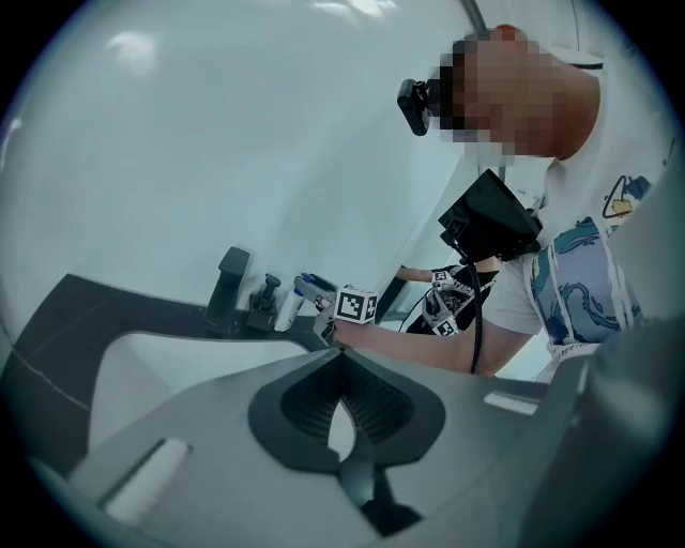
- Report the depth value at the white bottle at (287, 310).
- Somewhere near 38.9 centimeters.
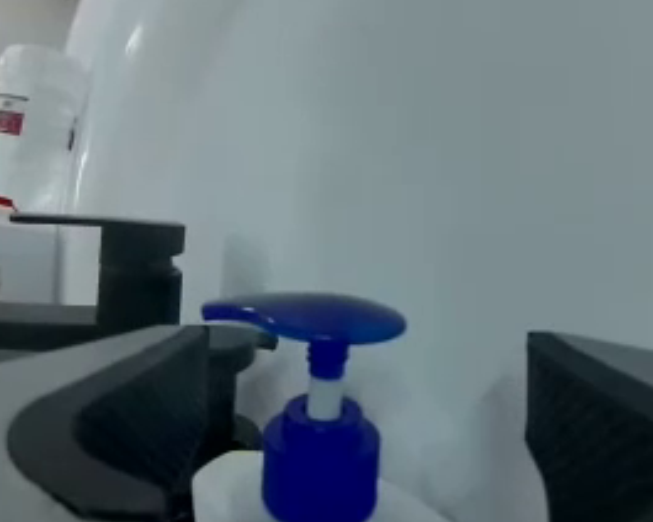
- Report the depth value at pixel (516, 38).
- Somewhere near 11.5 centimeters.
